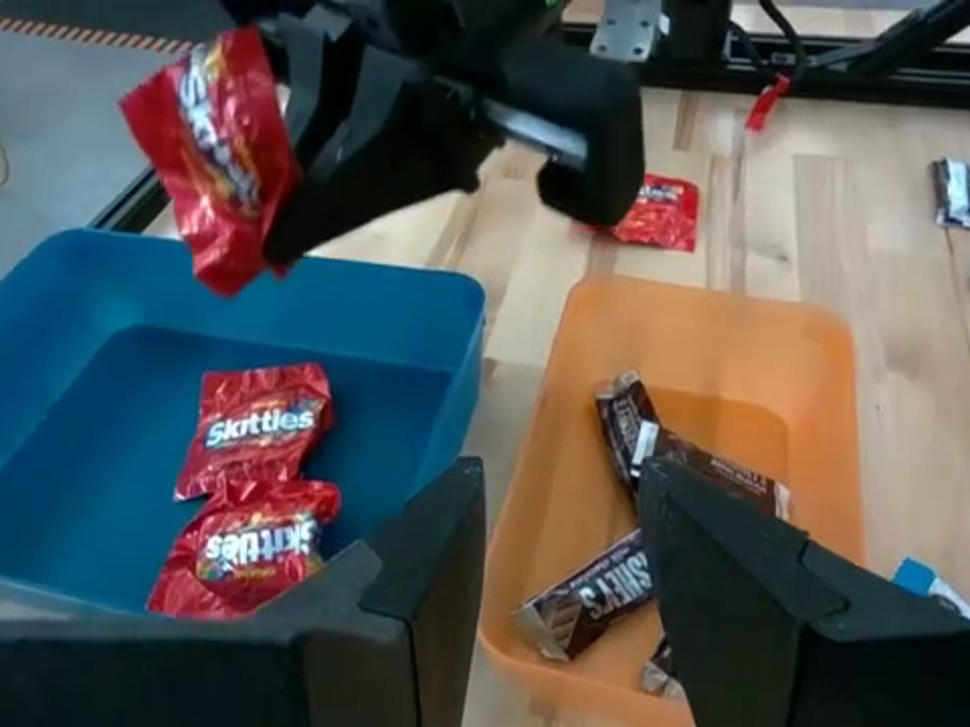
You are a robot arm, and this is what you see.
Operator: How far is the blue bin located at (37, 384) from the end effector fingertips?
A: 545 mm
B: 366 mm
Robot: B
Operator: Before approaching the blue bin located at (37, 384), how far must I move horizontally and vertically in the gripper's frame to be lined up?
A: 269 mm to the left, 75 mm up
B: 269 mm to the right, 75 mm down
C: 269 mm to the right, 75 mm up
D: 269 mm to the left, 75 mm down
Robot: D
